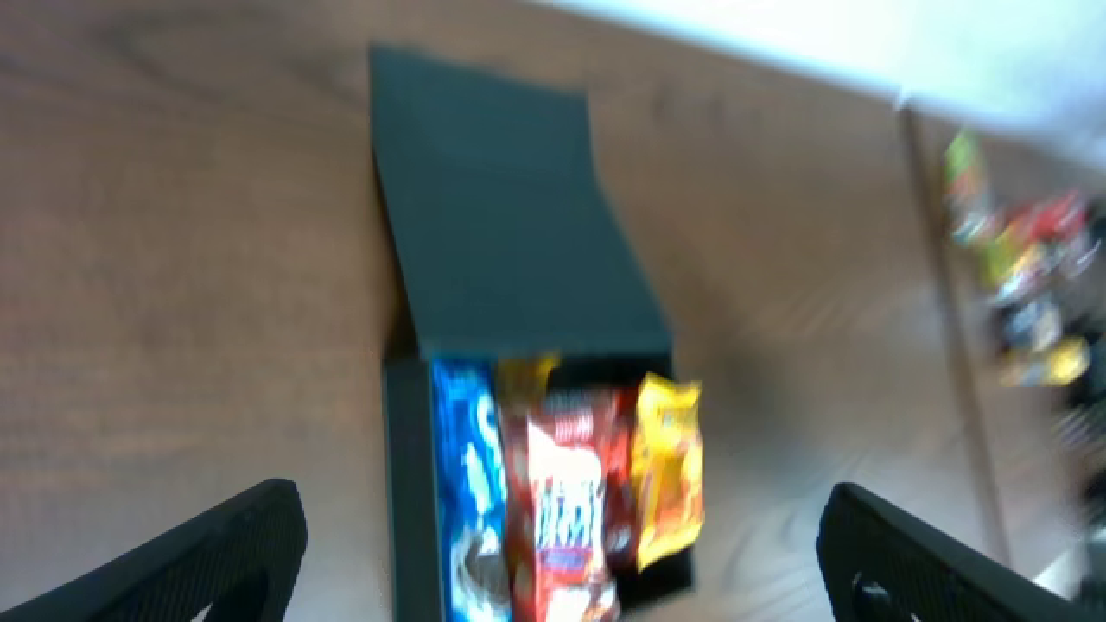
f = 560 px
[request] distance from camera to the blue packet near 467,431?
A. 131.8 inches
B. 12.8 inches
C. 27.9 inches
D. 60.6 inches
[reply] B
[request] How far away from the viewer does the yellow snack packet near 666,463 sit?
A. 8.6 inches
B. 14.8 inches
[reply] B
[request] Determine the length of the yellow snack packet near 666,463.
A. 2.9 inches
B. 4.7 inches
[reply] B
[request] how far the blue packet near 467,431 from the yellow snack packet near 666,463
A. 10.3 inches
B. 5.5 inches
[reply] B
